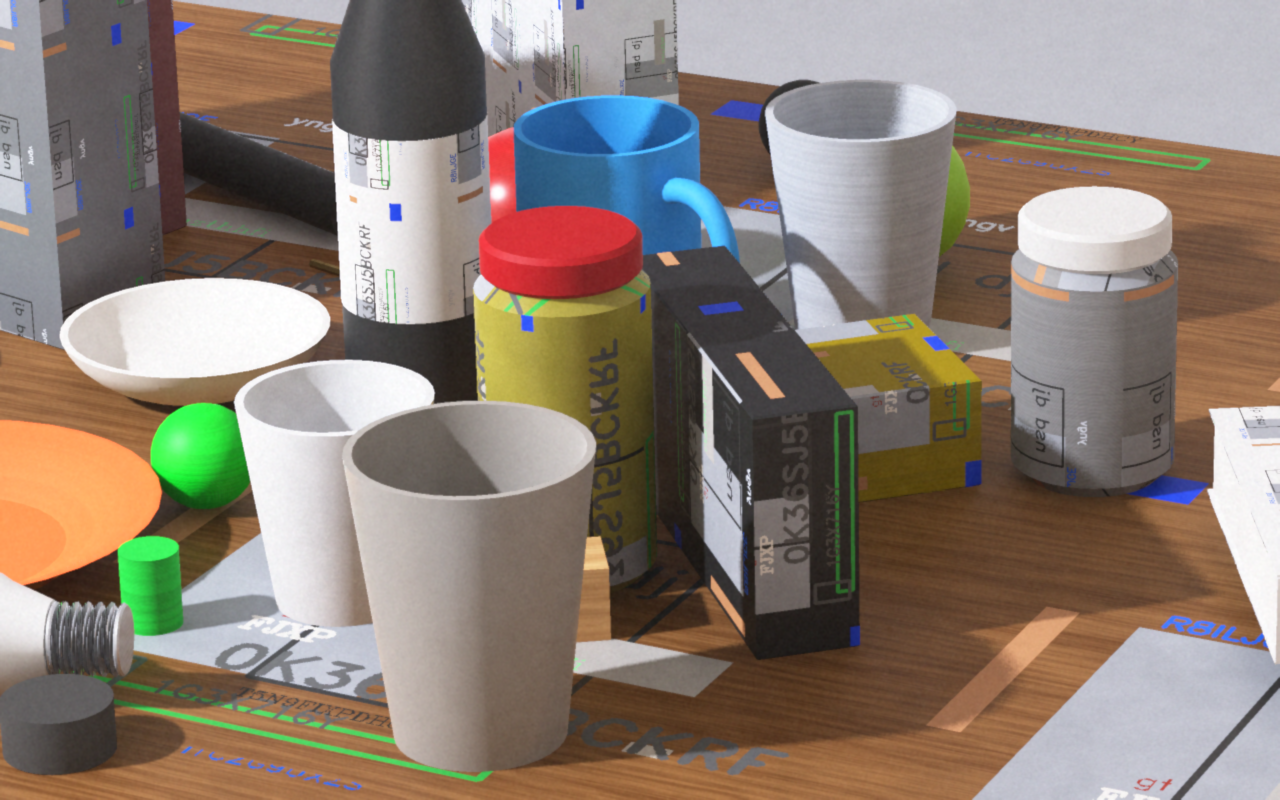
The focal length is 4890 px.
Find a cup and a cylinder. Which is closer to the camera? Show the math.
Cup: at (861, 197), depth: about 191.6 cm
Cylinder: at (151, 584), depth: about 172.6 cm
Compare the depths: 172.6 < 191.6
Answer: cylinder
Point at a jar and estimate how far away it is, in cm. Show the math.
Location: (578, 354)
Edges: (502, 401), (653, 397)
Size in the image = sqrt((653 - 502)^2 + (401 - 397)^2) = 151 px
True size: about 5.5 cm
Distance = focal length * true size / size in the image = 4890 * 5.5 / 151 = 178.1 cm
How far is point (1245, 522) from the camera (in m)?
1.717
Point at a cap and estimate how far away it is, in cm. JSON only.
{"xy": [58, 724], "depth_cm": 162.6}
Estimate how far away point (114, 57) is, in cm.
197.2
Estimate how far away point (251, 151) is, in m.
2.135
